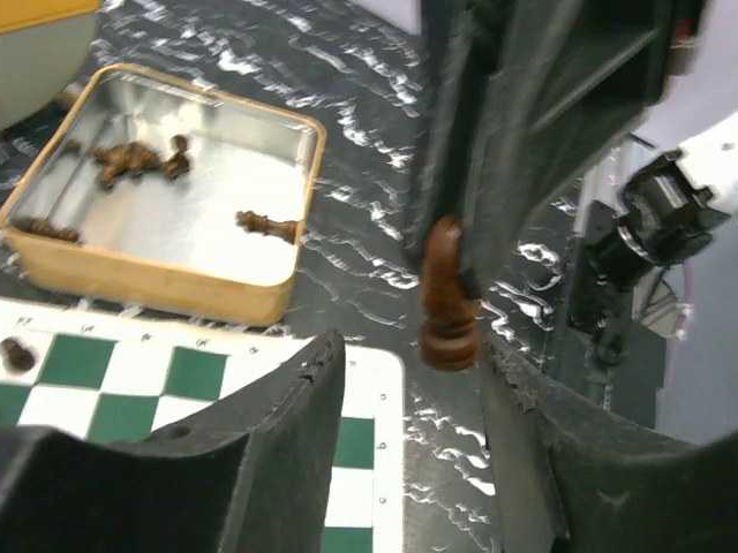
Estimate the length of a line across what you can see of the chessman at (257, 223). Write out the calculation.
True size ≈ 5.0 cm
Edges: (236, 219), (296, 233)
Size in pixels = √((296 - 236)² + (233 - 219)²) = 62 px
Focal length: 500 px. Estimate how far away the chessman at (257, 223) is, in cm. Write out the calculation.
Depth = focal length × true size / size in pixels = 500 × 5.0 / 62 = 40.3 cm
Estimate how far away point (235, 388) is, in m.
0.35
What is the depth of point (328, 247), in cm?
44.4
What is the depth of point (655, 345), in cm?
51.8
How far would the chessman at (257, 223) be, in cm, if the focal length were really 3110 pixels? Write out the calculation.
Depth = focal length × true size / size in pixels = 3110 × 5.0 / 62 = 250.8 cm
